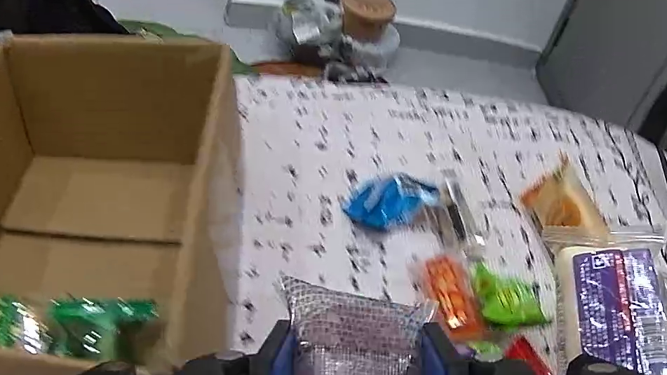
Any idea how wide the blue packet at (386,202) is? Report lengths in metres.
That'd be about 0.032 m.
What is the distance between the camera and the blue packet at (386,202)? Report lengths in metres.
About 0.320 m.
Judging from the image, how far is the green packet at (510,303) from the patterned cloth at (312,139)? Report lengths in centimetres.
About 18.5 cm, straight-line.
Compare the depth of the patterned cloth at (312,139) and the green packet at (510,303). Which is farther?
The patterned cloth is farther.
